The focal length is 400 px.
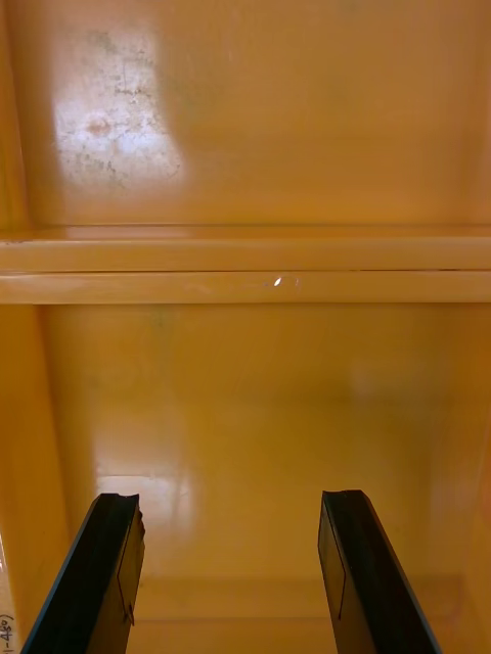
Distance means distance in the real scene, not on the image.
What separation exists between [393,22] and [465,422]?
0.252 meters

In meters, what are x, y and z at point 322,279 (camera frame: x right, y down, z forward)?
(0.041, -0.018, 0.189)

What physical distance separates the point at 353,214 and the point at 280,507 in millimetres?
211

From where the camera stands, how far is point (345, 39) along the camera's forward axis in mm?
220

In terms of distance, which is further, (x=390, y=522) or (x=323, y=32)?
(x=390, y=522)

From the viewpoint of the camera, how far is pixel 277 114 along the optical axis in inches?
9.02

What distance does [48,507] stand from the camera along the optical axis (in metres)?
0.269

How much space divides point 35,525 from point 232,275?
0.208 m

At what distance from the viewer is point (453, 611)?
0.311 m

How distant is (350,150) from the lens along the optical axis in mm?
234

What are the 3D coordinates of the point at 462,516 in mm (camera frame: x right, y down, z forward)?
(168, 147, 293)

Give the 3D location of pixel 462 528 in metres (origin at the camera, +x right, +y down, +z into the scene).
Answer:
(0.169, 0.158, 0.296)

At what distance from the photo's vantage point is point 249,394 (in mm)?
271

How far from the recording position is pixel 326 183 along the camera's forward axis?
238mm

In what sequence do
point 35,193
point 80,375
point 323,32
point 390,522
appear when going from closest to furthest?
point 323,32 < point 35,193 < point 80,375 < point 390,522

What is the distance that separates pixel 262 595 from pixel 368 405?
0.177 metres

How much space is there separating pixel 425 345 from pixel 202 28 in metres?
0.232

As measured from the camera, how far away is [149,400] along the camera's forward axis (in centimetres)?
27.2

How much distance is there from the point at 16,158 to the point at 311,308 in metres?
0.197

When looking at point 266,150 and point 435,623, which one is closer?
point 266,150

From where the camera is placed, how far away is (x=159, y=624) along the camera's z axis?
318mm

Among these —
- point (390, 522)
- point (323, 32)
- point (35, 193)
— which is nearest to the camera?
point (323, 32)

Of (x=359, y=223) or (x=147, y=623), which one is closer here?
(x=359, y=223)
